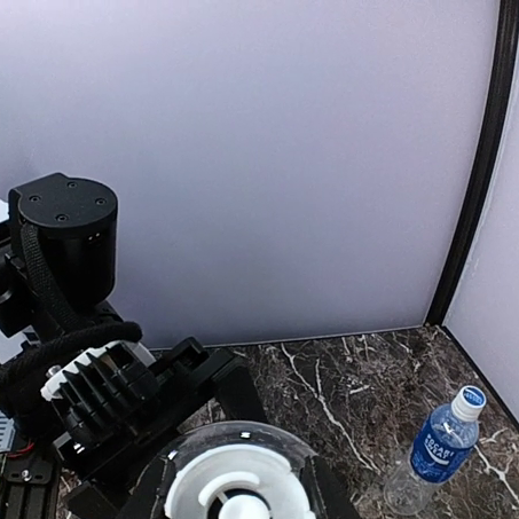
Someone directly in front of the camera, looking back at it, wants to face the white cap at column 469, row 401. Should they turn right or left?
left
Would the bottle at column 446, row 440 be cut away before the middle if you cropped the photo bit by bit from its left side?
no
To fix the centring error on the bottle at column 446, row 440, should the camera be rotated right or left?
right
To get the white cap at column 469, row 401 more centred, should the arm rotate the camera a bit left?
no
